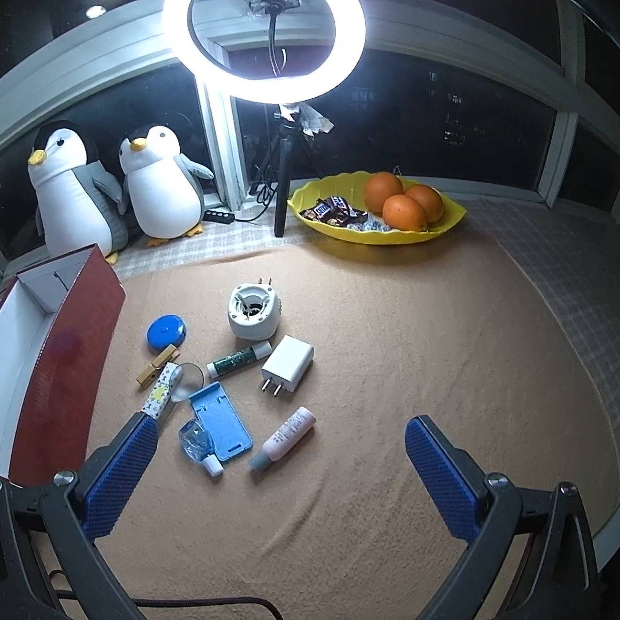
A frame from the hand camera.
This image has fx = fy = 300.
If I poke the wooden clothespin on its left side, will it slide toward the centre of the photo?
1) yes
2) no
1)
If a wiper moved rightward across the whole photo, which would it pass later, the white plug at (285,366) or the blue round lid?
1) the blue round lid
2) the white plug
2)
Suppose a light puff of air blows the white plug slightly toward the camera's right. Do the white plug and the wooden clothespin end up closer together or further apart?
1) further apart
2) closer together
1)
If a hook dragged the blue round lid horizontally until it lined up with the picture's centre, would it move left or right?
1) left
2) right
2)
